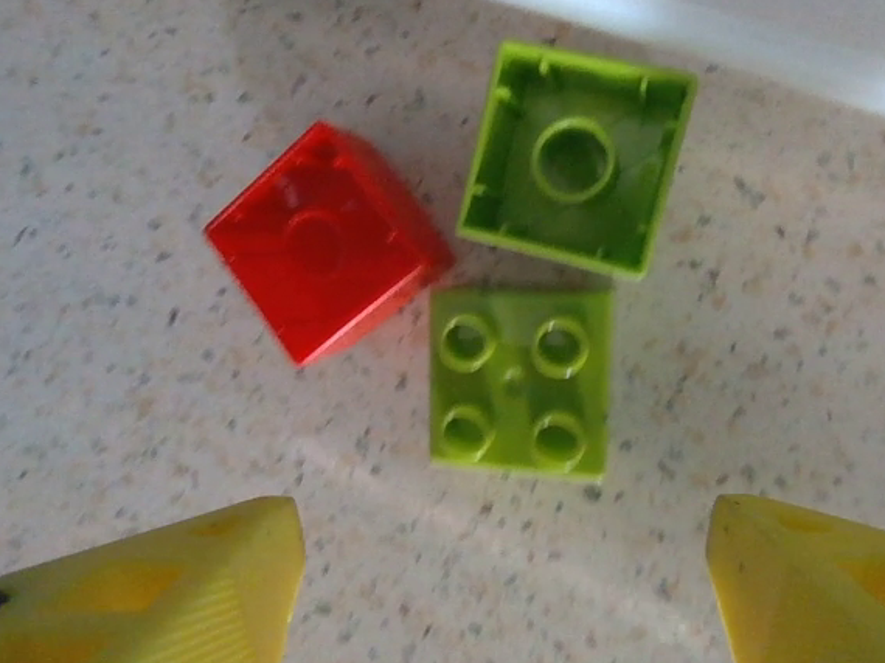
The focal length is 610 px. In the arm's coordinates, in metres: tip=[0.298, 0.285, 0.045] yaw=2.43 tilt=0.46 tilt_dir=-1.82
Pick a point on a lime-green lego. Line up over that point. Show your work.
Lime-green lego: pixel (579, 140)
Where the gripper would land: (537, 460)
Error right in the picture ~ 0.011 m
Error up in the picture ~ 0.061 m
Picture right, in the arm's axes = (cos(yaw), sin(yaw)) = (cos(2.43), sin(2.43)) = (-0.757, 0.653)
Picture up, in the arm's axes = (-sin(yaw), cos(yaw)) = (-0.653, -0.757)
Move = error right * picture right + error up * picture up = 0.011 * (-0.757, 0.653) + 0.061 * (-0.653, -0.757) = (-0.048, -0.039) m
Goal = tip + move = (0.298, 0.285) + (-0.048, -0.039) = (0.250, 0.246) m
Length of the move = sqrt((-0.048)**2 + (-0.039)**2) = 0.062 m
Lined up before moving (within 0.02 m)? 0.062 >= 0.02, so no
